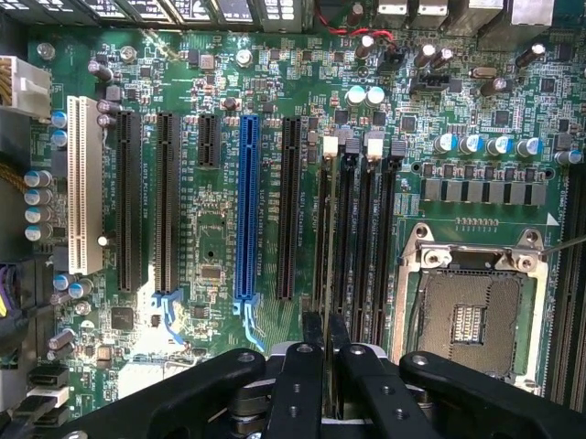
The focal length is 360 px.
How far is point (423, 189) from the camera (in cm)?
17.7
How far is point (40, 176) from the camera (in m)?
0.18
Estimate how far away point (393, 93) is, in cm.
17.6
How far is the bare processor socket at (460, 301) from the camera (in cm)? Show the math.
Actual size ≈ 7.6 cm
Edge pixels: (396, 295), (542, 310)
Apparent size = sqrt((542 - 396)^2 + (310 - 295)^2) = 147 px
Depth = focal length * actual size / apparent size = 360 * 7.6 / 147 = 18.6 cm
